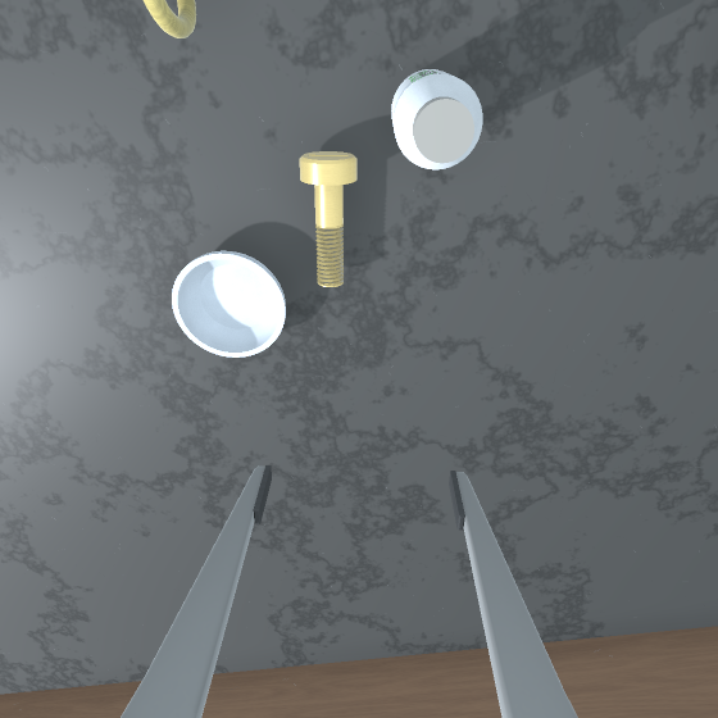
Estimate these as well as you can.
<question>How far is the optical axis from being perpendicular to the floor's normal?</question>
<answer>60 deg</answer>
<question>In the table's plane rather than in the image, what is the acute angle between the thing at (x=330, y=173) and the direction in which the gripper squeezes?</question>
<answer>89 deg</answer>
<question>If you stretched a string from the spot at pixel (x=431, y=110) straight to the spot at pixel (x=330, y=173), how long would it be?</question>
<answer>10 cm</answer>
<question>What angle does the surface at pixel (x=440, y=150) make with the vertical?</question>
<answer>90 deg</answer>
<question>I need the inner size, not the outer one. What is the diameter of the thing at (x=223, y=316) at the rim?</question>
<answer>8 cm</answer>
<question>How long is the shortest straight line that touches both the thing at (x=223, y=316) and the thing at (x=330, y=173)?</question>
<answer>3 cm</answer>
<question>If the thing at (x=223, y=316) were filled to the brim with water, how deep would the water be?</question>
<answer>2 cm</answer>
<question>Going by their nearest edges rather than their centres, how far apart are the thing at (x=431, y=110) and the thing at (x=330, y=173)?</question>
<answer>3 cm</answer>
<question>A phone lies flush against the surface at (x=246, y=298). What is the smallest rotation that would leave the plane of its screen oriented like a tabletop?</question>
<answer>0 deg</answer>
